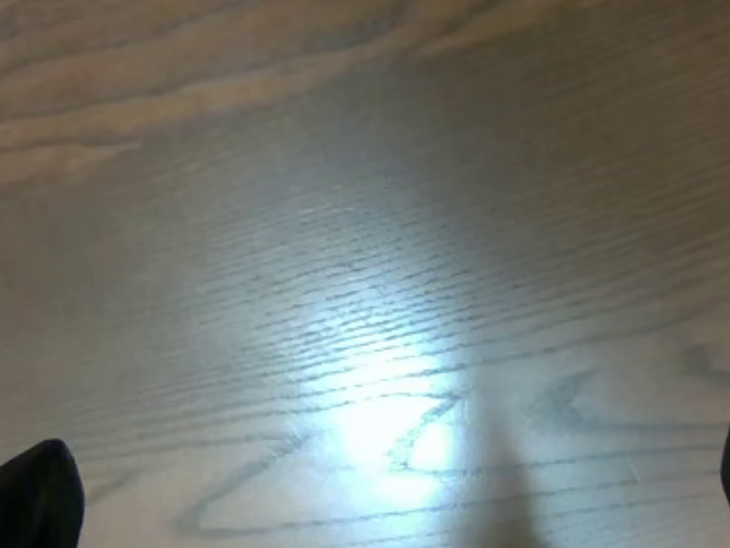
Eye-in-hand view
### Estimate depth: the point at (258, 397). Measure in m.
0.363 m

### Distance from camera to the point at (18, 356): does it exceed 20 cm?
yes

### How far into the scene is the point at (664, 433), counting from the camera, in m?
0.347 m

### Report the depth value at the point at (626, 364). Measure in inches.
13.2 in

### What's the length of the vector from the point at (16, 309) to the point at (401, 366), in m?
0.214 m

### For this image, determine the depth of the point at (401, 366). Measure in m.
0.347 m

